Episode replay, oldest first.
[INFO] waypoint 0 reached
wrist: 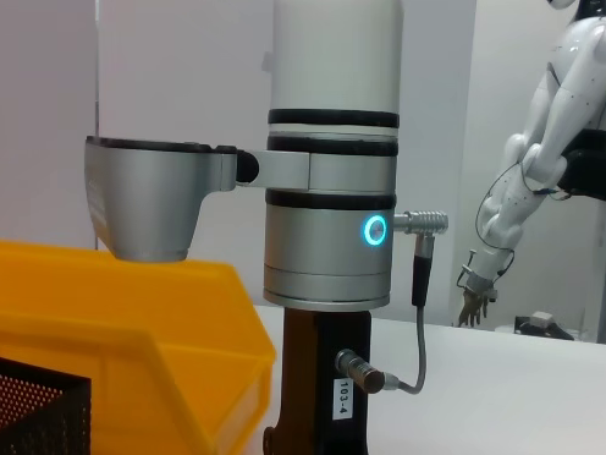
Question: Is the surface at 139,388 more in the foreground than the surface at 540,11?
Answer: Yes

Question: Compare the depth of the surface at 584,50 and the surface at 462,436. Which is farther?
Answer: The surface at 584,50

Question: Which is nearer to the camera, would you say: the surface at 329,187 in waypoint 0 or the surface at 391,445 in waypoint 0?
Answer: The surface at 329,187 in waypoint 0

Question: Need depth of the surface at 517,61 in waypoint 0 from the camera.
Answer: About 2.397 m

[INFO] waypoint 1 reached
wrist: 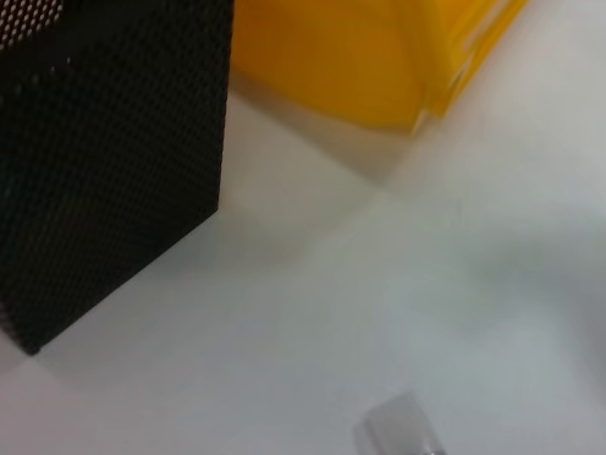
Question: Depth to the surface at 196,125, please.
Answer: About 0.187 m

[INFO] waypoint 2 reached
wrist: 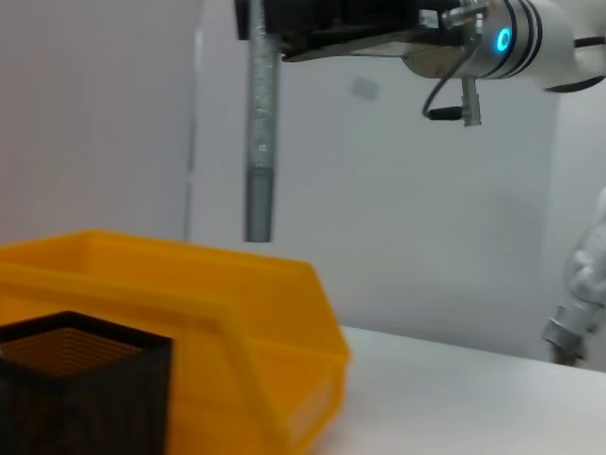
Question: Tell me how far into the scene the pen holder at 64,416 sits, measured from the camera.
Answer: About 0.303 m

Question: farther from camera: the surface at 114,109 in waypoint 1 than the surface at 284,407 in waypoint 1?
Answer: No

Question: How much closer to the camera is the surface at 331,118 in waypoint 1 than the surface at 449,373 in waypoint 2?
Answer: 0.419 m

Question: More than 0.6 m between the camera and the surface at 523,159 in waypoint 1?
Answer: No

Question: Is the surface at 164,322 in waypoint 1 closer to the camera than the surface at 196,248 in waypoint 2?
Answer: Yes

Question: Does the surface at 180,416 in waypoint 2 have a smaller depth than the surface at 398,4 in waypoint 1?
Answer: No

